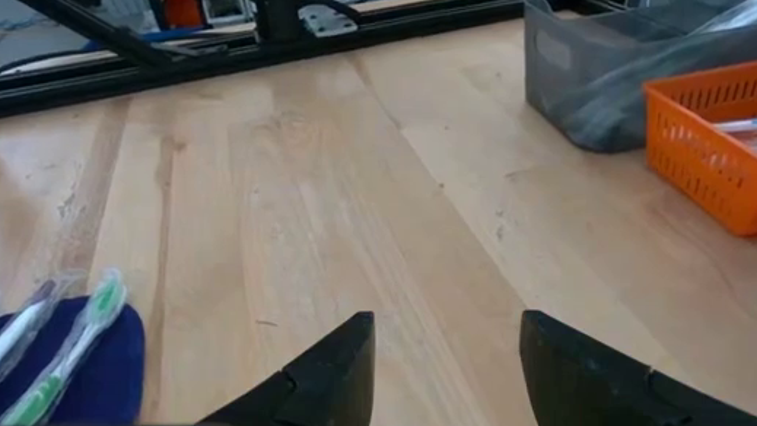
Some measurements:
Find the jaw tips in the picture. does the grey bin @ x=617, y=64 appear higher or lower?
higher
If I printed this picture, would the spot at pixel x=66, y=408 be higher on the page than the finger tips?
no
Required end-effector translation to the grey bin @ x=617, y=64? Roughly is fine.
13 centimeters right / 6 centimeters up / 24 centimeters forward
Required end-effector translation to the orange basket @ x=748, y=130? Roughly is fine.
20 centimeters right / 2 centimeters up / 19 centimeters forward
